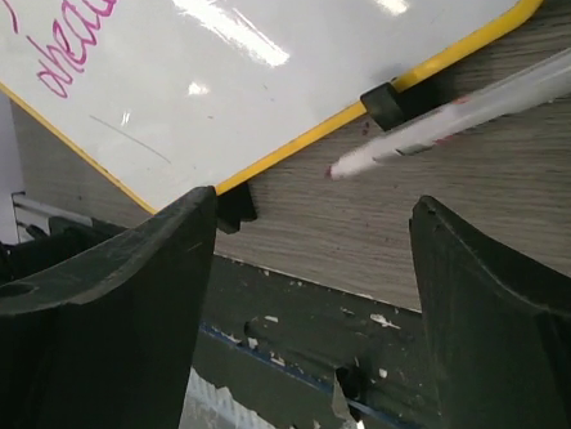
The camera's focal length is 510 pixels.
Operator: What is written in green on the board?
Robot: The writing on the board is pink or magenta, not green.
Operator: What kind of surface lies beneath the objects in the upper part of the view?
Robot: It is a grey-brown surface with a streaky, wood-like grain.
Operator: For this frame, decide whether the end effector is aligned with the clip at pixel (390,104) to within 0.5 inches.
Robot: no
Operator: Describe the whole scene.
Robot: Two dark gripper fingers reach in from the bottom of the view toward a wood-grained surface. Above them are a glossy whiteboard with a yellow edge and some handwriting, and a white marker with a reddish tip. A dark, worn strip with chipped patches runs along the lower part of the scene.
